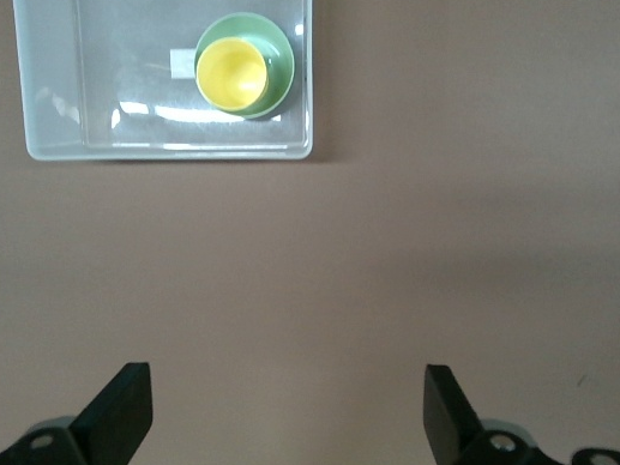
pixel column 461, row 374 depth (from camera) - 63.5 centimetres
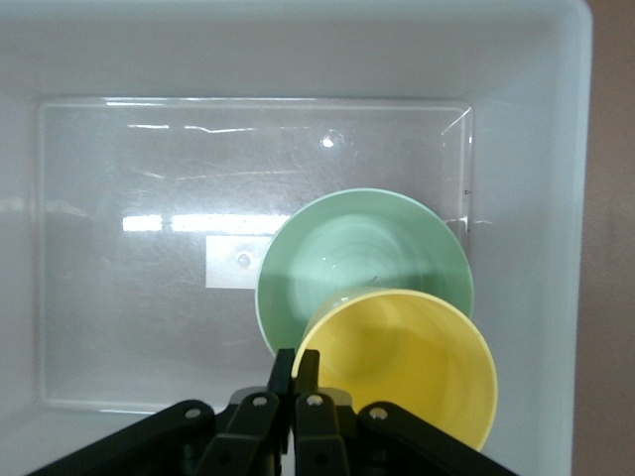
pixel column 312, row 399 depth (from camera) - 11.9 centimetres
